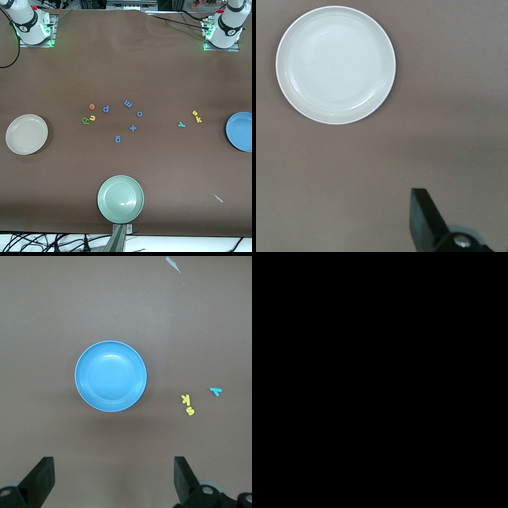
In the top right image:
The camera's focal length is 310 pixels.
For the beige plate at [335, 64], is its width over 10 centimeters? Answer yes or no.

yes

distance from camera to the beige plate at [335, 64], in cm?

53.8 centimeters

